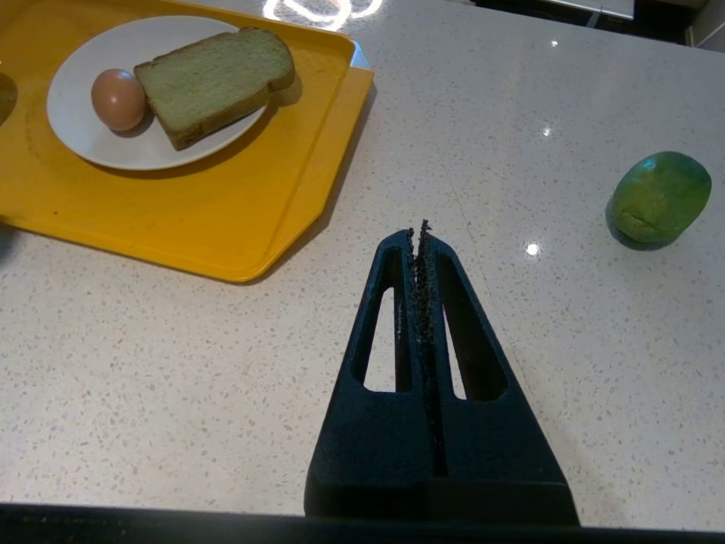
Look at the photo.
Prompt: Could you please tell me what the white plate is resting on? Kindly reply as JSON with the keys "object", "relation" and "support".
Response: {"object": "white plate", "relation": "on", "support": "yellow tray"}

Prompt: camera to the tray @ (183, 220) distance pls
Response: About 380 millimetres.

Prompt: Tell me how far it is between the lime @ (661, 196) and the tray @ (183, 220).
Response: About 354 millimetres.

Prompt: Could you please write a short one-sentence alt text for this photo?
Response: A black gripper reaches over a pale speckled countertop with a tray of food and a green oval object nearby.

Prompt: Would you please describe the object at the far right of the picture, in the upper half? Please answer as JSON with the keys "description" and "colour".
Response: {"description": "rounded, oval object that looks like a fruit", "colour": "green"}

